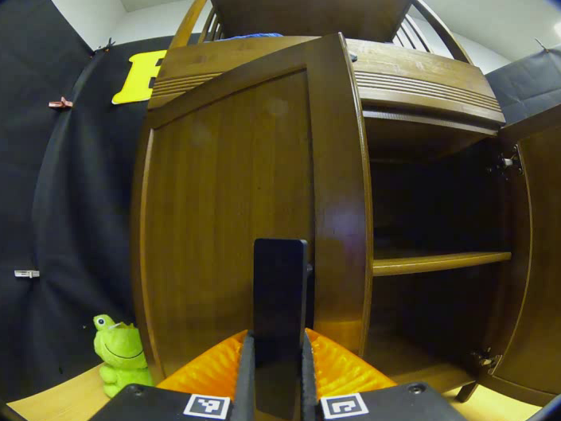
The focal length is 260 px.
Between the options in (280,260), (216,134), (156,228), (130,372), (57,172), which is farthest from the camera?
(57,172)

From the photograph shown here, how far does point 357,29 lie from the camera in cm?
58.5

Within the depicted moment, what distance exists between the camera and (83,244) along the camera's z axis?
67.4 cm

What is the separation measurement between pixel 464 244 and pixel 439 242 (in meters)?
0.097

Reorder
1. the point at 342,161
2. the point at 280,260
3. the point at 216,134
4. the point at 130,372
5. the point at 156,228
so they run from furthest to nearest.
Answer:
the point at 130,372, the point at 156,228, the point at 216,134, the point at 342,161, the point at 280,260

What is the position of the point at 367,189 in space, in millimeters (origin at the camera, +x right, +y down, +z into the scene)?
(52, -15, 145)

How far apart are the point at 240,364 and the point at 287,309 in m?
0.040

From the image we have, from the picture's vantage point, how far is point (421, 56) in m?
0.309

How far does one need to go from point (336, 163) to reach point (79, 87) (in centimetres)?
117.2

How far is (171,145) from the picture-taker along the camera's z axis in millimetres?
261

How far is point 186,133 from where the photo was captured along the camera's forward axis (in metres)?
0.246

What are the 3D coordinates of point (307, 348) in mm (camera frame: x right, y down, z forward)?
(14, 77, 109)

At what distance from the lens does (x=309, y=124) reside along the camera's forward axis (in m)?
0.171

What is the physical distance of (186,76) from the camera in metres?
0.315

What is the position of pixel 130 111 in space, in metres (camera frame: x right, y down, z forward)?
(-0.536, -0.406, 0.739)

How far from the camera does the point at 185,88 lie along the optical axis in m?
0.311

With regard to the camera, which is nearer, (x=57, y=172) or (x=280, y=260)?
(x=280, y=260)

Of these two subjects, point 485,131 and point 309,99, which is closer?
point 309,99

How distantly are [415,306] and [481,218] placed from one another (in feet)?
1.266

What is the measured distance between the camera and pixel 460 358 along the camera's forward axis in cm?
35.9

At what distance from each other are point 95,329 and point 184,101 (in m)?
0.959

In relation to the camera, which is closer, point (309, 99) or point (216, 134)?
point (309, 99)

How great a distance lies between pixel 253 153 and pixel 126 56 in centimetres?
112.9
